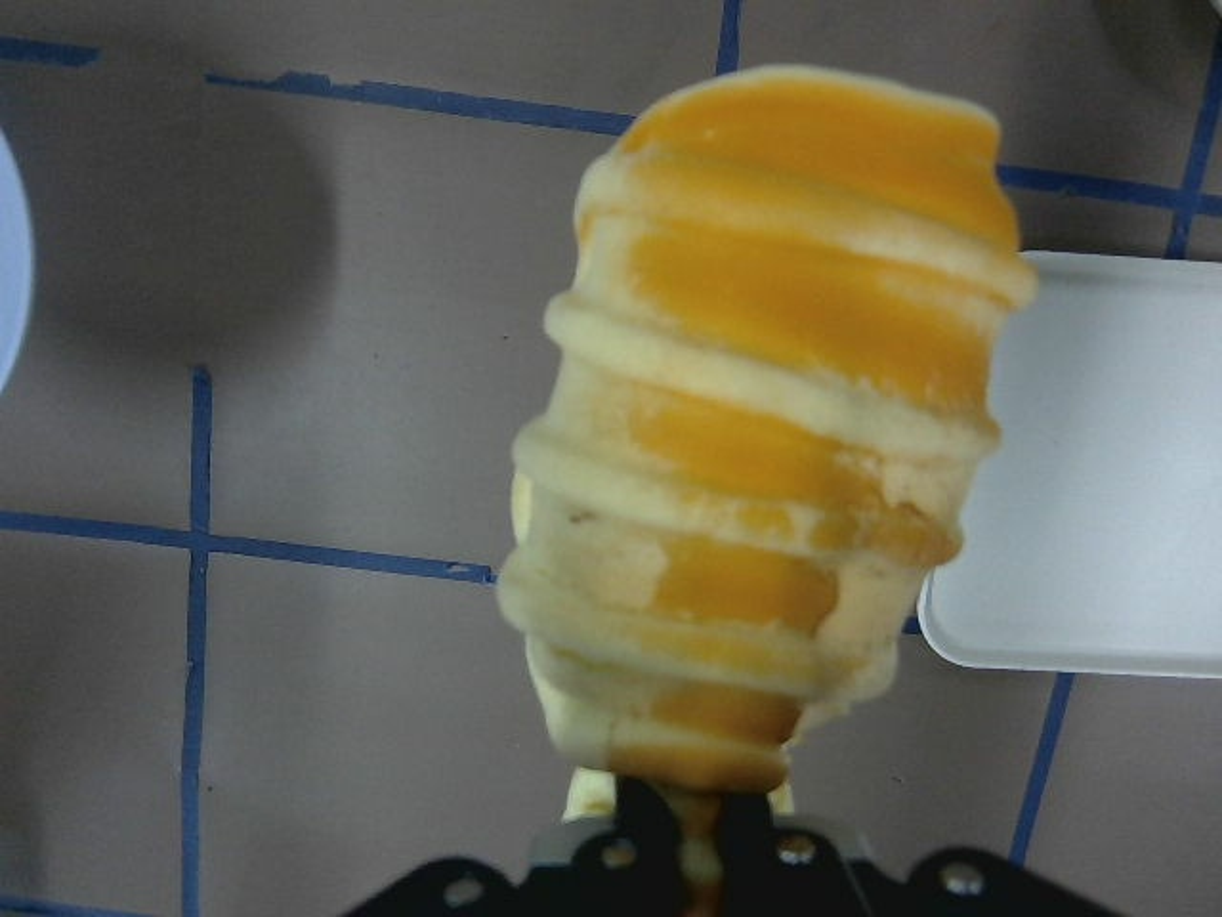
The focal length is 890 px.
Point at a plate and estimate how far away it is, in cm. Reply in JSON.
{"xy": [1089, 572], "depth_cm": 48.3}
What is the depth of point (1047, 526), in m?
0.48
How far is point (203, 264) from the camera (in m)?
0.45
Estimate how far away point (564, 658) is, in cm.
11.2
